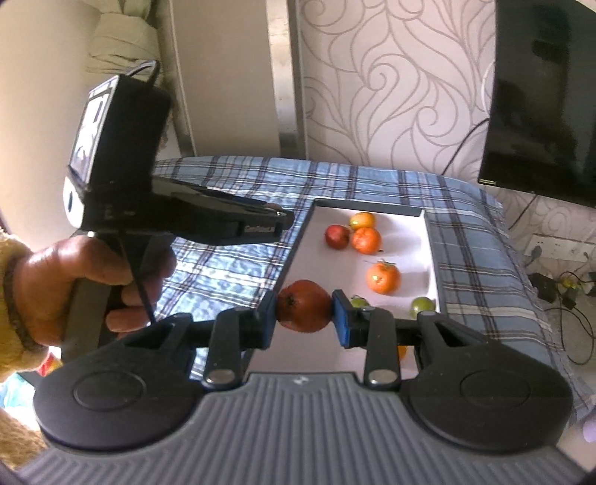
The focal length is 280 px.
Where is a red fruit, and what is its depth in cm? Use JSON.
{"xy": [304, 306], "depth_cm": 12.1}
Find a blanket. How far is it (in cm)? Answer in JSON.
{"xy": [459, 249], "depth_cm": 36.3}
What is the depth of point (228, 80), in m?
0.615
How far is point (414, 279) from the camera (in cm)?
32.0
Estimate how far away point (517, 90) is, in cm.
39.9
